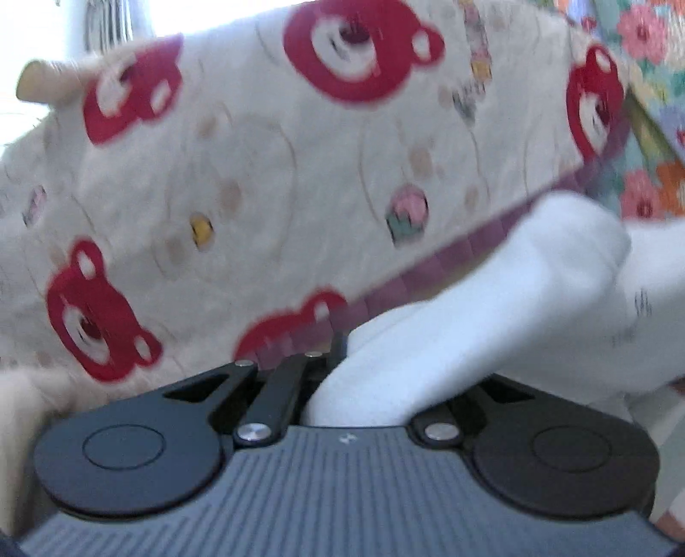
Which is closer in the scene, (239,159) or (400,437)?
(400,437)

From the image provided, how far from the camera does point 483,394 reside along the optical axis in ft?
0.240

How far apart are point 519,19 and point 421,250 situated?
50.9 cm

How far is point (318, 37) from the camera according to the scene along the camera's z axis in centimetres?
39.8

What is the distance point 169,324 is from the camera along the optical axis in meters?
0.450

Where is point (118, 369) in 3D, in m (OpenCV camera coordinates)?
(-0.404, 0.184, 0.453)

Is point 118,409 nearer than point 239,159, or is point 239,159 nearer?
point 118,409

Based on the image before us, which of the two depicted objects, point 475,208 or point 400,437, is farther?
point 475,208

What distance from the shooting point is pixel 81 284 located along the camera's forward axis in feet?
1.348

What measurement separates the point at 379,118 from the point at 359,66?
8.9 centimetres

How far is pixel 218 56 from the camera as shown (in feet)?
1.275

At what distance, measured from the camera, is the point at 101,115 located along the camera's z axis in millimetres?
372

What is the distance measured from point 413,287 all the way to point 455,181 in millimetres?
172

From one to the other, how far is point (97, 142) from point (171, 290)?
28.3cm

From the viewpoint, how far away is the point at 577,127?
0.431 metres

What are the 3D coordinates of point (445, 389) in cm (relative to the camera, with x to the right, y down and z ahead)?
(2.4, 2.9, 7.0)

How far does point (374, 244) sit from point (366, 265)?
3.3 centimetres

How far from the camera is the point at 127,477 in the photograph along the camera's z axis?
0.040 meters

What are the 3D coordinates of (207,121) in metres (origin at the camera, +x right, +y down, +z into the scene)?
(-0.194, -0.206, 0.398)

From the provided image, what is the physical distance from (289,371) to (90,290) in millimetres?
521

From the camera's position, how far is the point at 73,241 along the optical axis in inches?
15.57
